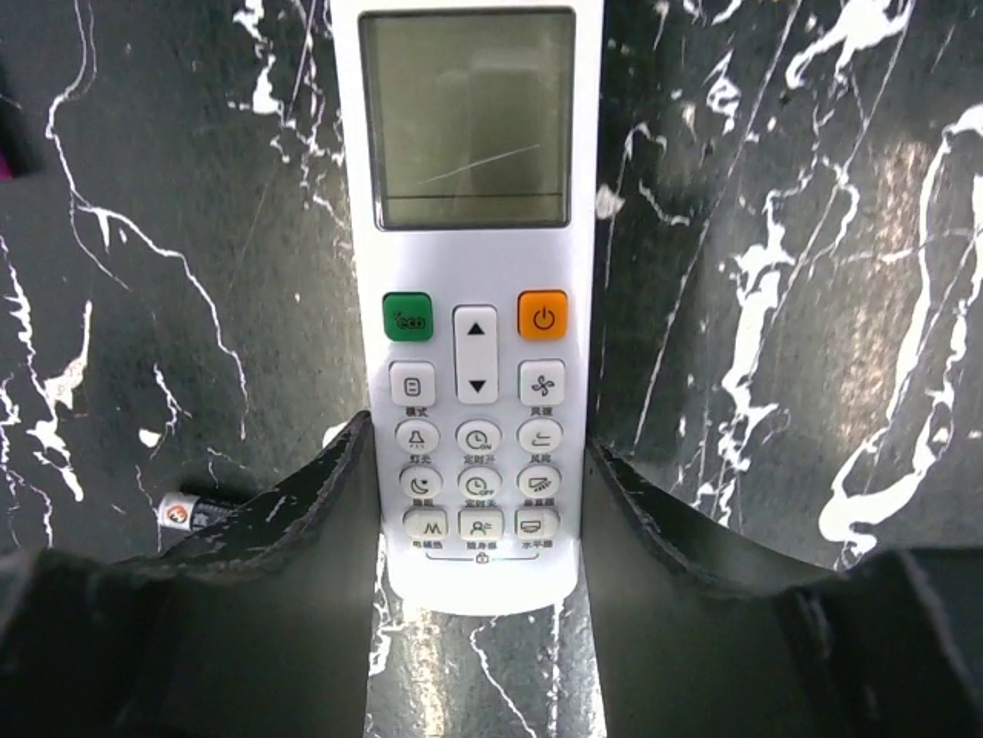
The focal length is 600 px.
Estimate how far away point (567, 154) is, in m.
0.106
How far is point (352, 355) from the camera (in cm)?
14.9
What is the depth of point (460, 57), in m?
0.101
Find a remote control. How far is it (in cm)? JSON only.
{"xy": [469, 99], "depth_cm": 10.3}
